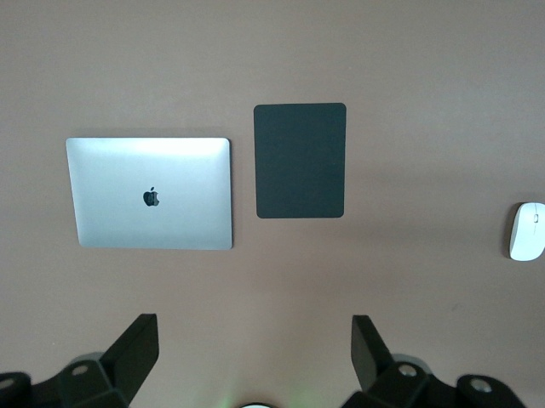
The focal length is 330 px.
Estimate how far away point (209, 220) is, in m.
0.62
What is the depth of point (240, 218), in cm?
63.0
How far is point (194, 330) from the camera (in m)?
0.68
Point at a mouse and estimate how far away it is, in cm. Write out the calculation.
Position in the image: (528, 229)
Endpoints: (526, 202), (526, 261)
Apparent size = 261 − 202 = 59 px
True size ≈ 11.3 cm
Distance = focal length × true size / apparent size = 330 × 11.3 / 59 = 63.2 cm
